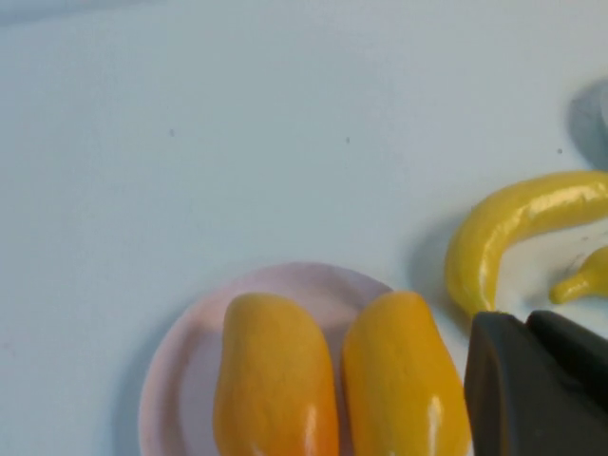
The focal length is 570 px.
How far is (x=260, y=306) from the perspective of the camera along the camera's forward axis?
347mm

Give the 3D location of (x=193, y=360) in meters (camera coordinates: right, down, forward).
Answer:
(-0.071, 0.079, 0.383)

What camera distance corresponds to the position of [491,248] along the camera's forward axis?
0.397 m

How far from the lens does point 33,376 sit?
1.246 ft

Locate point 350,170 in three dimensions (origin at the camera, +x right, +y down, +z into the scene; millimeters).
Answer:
(44, -63, 512)

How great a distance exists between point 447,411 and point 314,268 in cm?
16.3

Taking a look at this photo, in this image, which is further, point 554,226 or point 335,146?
point 335,146

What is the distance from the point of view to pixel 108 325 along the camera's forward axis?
40.6 cm

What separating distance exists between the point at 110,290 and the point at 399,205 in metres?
0.239

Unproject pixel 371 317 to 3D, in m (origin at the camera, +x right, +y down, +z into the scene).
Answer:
(0.041, 0.044, 0.329)

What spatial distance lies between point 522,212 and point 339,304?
0.473 ft

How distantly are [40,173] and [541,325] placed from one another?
19.31 inches

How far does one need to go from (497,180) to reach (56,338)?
376 mm

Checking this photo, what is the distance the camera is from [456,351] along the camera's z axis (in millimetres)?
385

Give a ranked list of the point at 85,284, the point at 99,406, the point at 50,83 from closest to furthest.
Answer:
1. the point at 99,406
2. the point at 85,284
3. the point at 50,83

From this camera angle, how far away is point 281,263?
1.365 feet

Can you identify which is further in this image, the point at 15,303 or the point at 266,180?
the point at 266,180

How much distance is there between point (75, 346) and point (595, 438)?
0.376 meters

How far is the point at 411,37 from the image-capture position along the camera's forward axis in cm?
66.0

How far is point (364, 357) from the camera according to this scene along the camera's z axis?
1.021 ft

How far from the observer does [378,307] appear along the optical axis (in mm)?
336

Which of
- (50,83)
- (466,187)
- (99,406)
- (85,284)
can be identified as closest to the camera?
(99,406)

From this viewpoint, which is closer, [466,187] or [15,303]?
[15,303]
